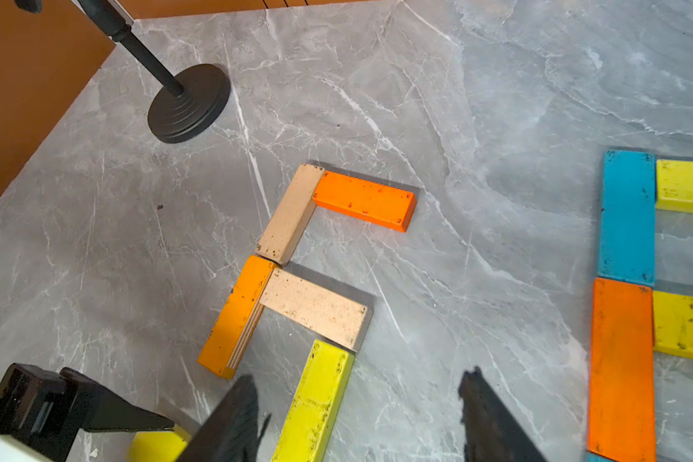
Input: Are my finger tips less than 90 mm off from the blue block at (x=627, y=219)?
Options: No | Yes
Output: No
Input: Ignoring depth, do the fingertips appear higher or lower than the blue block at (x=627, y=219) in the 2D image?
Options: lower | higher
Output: lower
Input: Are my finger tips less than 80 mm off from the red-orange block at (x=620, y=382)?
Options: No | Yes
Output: No
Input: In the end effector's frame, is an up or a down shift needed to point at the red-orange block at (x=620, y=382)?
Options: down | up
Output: down
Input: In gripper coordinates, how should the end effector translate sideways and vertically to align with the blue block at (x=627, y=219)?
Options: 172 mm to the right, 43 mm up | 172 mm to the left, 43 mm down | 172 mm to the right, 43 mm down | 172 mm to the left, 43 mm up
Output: 172 mm to the right, 43 mm down
